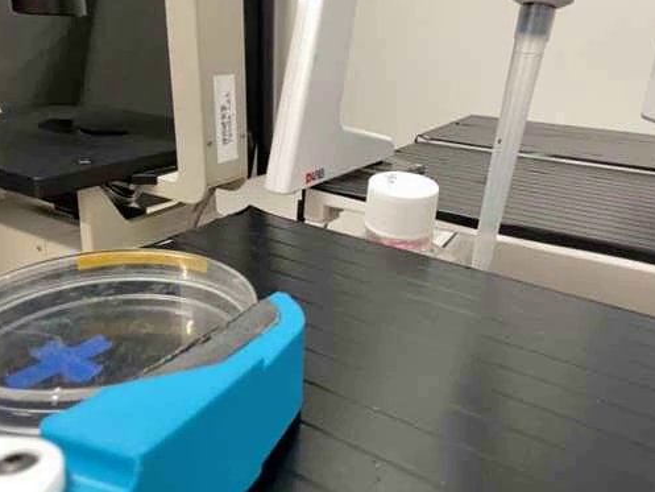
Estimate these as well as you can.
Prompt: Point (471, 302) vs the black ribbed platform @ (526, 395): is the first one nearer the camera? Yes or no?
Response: no

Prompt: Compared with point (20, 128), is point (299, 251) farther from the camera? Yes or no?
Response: no

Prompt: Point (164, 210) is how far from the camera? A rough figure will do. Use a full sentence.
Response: Along the camera's viewing axis, point (164, 210) is 17 inches out.

